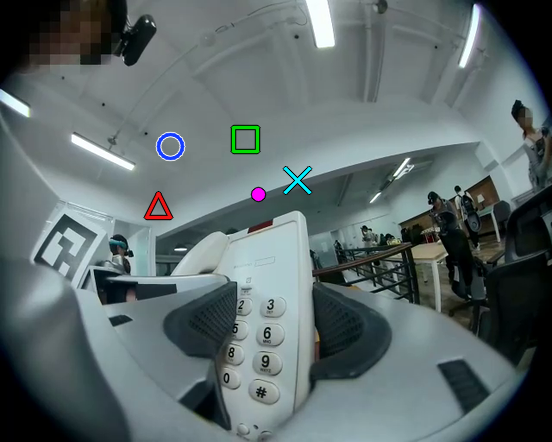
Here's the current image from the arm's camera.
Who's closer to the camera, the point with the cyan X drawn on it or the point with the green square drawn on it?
point with the cyan X drawn on it

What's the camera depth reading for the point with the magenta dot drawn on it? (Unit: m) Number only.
1.85

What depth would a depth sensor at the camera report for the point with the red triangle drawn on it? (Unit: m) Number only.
2.75

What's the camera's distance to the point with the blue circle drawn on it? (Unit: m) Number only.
2.14

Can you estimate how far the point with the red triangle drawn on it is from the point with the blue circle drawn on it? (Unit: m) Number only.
1.59

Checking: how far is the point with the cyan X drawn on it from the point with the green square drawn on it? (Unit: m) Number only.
1.45

